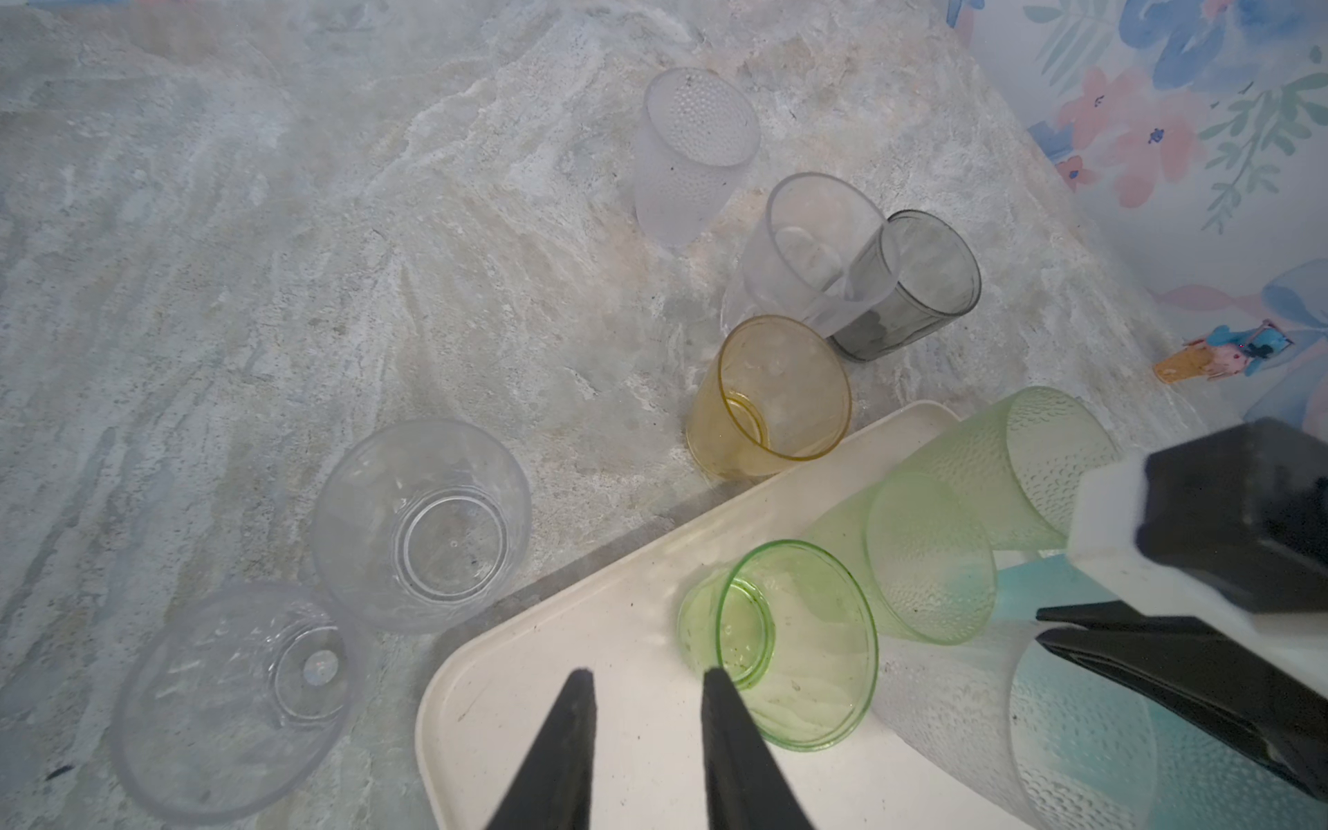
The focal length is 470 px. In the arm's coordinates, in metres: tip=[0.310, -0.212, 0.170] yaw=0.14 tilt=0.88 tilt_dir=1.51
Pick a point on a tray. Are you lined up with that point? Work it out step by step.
Tray: at (602, 626)
Spot straight below the gripper: (576, 655)
Error right in the picture ≈ 0.013 m
Error up in the picture ≈ 0.013 m
Picture right, in the arm's axes = (cos(yaw), sin(yaw)) = (cos(0.14), sin(0.14)) = (0.990, 0.140)
Picture up, in the arm's axes = (-sin(yaw), cos(yaw)) = (-0.140, 0.990)
Move = error right × picture right + error up × picture up = 0.013 × (0.990, 0.140) + 0.013 × (-0.140, 0.990) = (0.011, 0.015) m
Goal = tip + move = (0.310, -0.212) + (0.011, 0.015) = (0.321, -0.197) m
Length of the move = √(0.011² + 0.015²) = 0.019 m
Lined up (within 0.02 m)? 0.019 < 0.02, so yes
